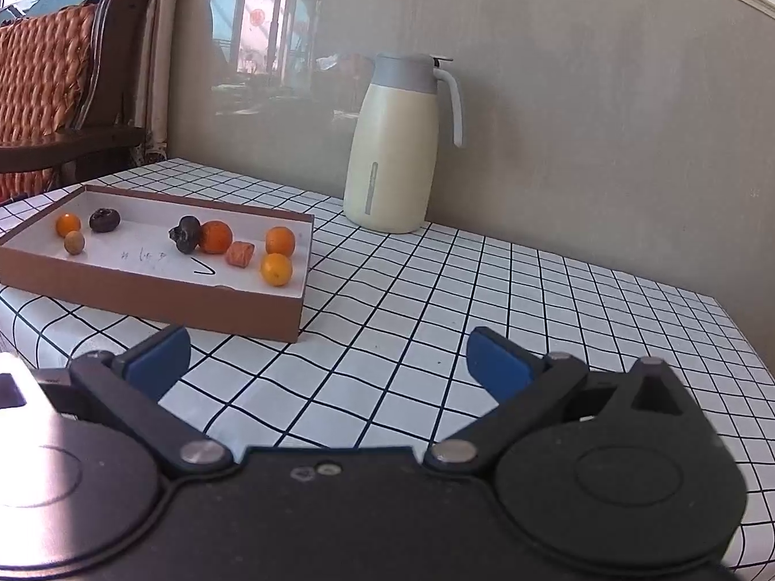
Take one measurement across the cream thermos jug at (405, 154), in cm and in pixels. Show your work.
Actual size ≈ 26.8 cm
Edges: (391, 232), (424, 55)
Size in pixels = √((424 - 391)² + (232 - 55)²) = 180 px
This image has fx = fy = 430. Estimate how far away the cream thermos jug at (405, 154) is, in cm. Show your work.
Depth = focal length × actual size / size in pixels = 430 × 26.8 / 180 = 64.0 cm
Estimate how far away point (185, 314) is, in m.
0.361
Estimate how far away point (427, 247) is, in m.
0.617
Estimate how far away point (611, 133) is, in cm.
58.3
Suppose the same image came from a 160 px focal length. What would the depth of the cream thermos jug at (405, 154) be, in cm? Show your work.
Depth = focal length × actual size / size in pixels = 160 × 26.8 / 180 = 23.8 cm
